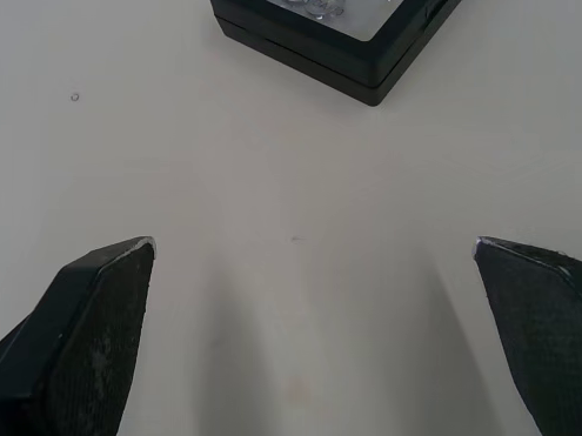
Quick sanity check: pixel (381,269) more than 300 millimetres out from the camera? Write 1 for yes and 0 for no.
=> 0
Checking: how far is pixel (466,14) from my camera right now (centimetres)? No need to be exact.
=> 15 centimetres
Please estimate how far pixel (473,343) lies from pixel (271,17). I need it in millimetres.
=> 109 millimetres
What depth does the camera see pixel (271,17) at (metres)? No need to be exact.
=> 0.14 metres
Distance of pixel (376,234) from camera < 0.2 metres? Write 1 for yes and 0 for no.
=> 1
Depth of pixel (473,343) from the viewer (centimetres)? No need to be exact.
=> 11 centimetres
